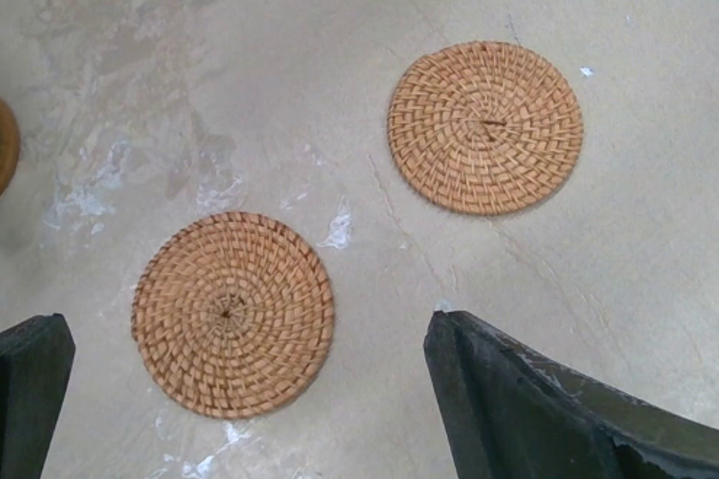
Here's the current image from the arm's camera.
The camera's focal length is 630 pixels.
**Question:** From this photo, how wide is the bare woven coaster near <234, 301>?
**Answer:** 105 mm.

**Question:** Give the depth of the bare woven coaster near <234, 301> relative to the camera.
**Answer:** 327 mm.

